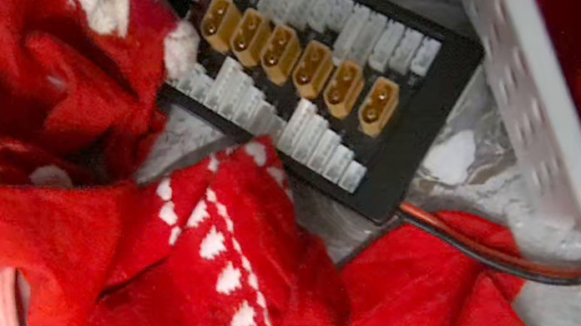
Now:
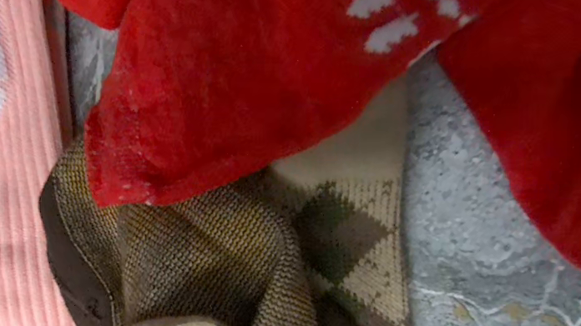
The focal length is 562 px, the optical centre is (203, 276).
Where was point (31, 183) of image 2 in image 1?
out of view
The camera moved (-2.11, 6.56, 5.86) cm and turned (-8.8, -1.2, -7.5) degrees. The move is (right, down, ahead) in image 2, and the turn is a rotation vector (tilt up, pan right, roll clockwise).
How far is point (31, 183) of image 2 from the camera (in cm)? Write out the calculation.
In image 1: out of view, so can't triangulate
Depth by eye ≈ 21.2 cm
